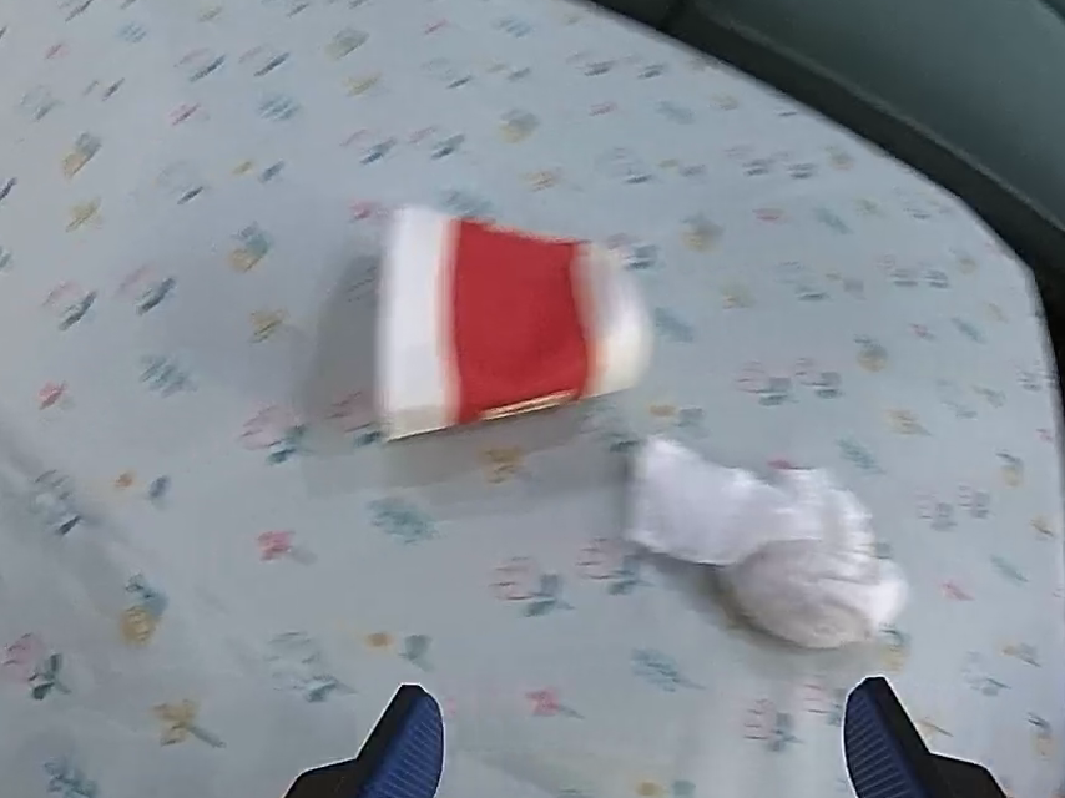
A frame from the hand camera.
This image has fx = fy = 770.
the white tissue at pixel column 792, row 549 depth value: 26 centimeters
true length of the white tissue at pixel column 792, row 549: 11 centimeters
